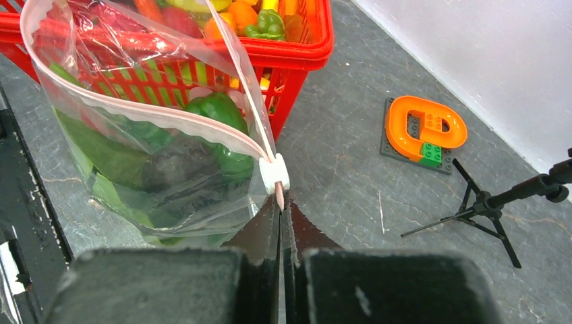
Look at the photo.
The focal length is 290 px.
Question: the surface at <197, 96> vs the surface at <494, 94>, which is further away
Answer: The surface at <494, 94>

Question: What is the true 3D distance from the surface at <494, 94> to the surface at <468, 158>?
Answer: ~147 millimetres

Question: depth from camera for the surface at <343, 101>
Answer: ~544 millimetres

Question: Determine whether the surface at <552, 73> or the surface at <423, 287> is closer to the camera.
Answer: The surface at <423, 287>

